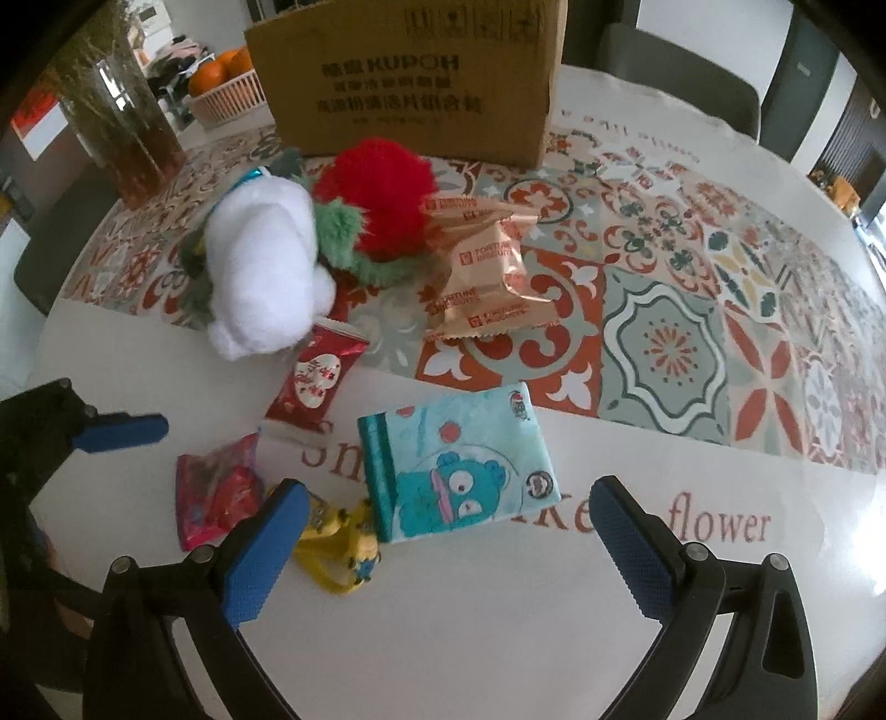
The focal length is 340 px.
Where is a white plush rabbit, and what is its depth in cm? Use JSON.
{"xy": [272, 288], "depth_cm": 9.5}
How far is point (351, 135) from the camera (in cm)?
22.5
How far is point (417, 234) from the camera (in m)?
0.171
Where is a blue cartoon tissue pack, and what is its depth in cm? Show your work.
Position in the image: (465, 458)
Opposite edges: (367, 480), (543, 443)
Span in pixels = √((543 - 367)² + (480 - 443)²) = 180 px
Physical span ≈ 7.0 cm
Depth = focal length × physical span / span in pixels = 340 × 7.0 / 180 = 13.2 cm
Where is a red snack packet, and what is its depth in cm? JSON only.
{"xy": [297, 414], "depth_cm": 15.1}
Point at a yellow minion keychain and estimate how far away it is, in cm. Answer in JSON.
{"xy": [336, 551], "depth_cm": 12.7}
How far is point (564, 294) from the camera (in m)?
0.184
